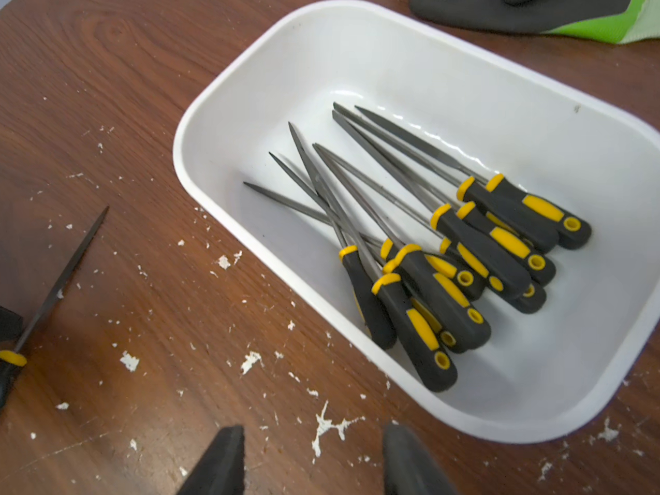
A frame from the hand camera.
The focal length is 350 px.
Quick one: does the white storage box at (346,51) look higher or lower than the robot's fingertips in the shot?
The white storage box at (346,51) is higher in the shot.

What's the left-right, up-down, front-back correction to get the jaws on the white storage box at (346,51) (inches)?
The move is 1.3 in right, 3.7 in up and 8.7 in forward.

